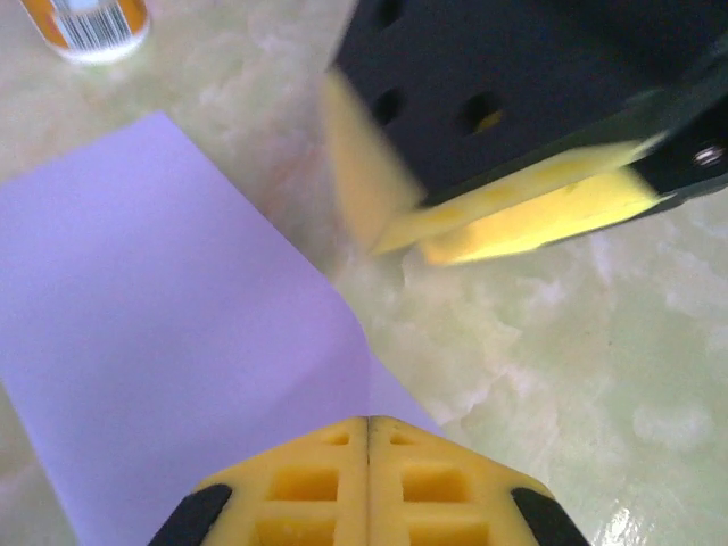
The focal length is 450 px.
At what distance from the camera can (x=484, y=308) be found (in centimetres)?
16.3

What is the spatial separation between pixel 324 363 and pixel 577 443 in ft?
0.281

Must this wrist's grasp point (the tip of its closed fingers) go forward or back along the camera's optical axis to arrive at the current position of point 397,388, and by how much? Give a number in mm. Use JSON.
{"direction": "forward", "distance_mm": 53}

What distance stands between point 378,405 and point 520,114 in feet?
0.347

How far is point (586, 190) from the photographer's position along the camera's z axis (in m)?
0.114

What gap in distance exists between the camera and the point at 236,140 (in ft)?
0.642

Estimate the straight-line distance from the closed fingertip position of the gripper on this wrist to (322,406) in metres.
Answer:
0.053

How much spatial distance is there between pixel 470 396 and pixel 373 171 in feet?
0.310

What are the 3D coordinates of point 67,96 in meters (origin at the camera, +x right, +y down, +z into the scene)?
(-0.137, -0.082, 0.205)

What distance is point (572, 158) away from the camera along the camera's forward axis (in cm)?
7.1

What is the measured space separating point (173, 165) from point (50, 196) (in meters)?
0.049

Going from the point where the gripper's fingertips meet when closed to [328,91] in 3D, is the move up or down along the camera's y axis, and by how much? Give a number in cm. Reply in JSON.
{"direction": "up", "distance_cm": 6.6}

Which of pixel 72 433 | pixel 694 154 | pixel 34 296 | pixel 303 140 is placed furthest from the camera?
pixel 303 140

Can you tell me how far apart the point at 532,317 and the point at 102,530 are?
0.152 m

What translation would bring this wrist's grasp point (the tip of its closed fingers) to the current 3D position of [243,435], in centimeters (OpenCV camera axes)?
(-3.9, 2.1, 4.5)

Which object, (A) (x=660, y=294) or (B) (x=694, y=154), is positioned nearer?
(B) (x=694, y=154)

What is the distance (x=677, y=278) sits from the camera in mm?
171

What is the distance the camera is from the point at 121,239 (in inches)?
6.71

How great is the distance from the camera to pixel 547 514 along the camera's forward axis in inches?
2.25

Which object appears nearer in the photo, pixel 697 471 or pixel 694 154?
pixel 694 154

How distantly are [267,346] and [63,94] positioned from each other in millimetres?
160

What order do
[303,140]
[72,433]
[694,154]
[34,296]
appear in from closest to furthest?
1. [694,154]
2. [72,433]
3. [34,296]
4. [303,140]

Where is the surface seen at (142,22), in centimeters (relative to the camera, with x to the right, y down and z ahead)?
(-10.9, -12.3, 21.7)

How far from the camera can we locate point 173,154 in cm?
19.1

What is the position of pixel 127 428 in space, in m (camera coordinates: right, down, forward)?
(-0.074, 0.049, 0.139)

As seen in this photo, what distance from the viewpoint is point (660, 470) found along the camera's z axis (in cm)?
13.9
